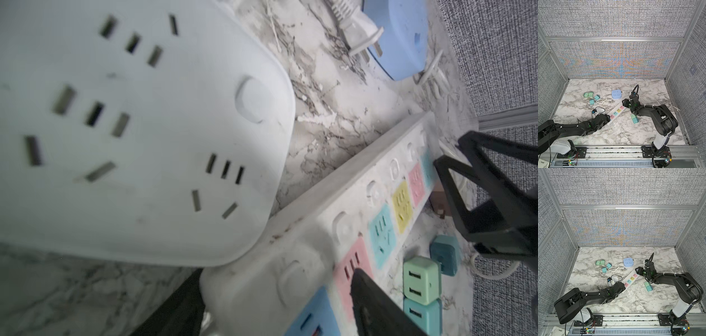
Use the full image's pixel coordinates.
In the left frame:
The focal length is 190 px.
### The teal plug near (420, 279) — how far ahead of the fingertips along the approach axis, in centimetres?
7.8 centimetres.

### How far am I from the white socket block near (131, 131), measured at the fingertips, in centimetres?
It measures 8.5 centimetres.

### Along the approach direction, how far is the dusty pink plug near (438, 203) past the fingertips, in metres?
0.172 metres from the fingertips.

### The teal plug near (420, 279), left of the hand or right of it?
The teal plug near (420, 279)? right.

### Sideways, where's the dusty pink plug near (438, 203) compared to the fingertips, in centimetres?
About 24.9 centimetres to the right.

